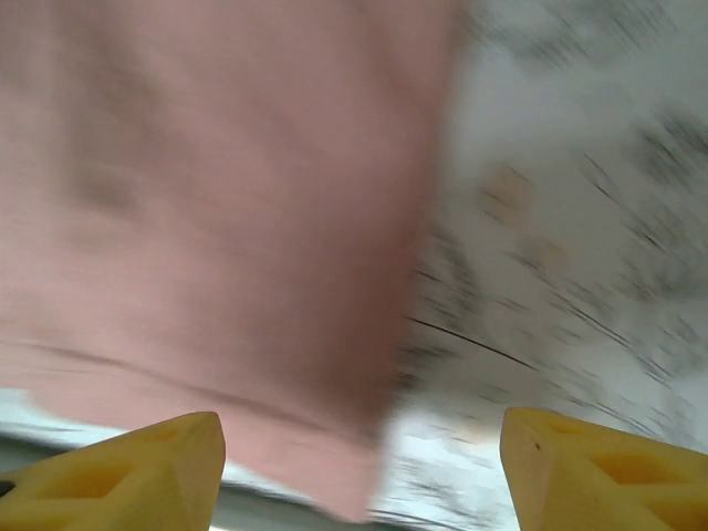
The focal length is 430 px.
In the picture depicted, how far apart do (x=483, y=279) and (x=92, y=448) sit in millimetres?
95

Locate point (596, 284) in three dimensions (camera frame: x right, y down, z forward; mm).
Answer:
(62, 5, 111)

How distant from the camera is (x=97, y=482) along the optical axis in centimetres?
7.1

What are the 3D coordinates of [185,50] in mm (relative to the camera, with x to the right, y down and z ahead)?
(-50, -62, 124)

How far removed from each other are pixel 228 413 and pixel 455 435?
0.234ft

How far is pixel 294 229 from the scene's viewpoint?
124 mm

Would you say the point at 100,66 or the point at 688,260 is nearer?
the point at 688,260

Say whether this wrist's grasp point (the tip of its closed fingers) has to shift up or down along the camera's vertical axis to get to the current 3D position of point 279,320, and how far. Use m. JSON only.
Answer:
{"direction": "up", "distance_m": 0.019}

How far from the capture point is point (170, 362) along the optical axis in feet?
0.455

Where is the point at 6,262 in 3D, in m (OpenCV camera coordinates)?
(-0.117, -0.001, 0.143)

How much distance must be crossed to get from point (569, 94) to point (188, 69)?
0.104 metres

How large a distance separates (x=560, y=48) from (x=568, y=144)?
0.076 feet

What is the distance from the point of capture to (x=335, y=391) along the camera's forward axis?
129 mm

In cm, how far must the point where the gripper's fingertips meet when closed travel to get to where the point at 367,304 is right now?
3.8

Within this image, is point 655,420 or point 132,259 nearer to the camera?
point 655,420

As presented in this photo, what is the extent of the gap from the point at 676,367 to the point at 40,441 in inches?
8.16

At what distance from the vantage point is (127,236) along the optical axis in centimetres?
13.5

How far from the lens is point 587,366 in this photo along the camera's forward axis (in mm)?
115

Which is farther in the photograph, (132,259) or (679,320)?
(132,259)

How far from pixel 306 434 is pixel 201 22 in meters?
0.125

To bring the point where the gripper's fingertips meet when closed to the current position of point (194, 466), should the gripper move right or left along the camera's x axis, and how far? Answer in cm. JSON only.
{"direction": "left", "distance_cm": 3.1}

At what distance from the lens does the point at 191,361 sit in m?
0.138

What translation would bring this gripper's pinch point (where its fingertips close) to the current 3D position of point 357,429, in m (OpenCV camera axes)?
(-0.001, 0.014, 0.036)

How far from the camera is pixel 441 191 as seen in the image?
0.115 m

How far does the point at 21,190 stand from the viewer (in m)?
0.139
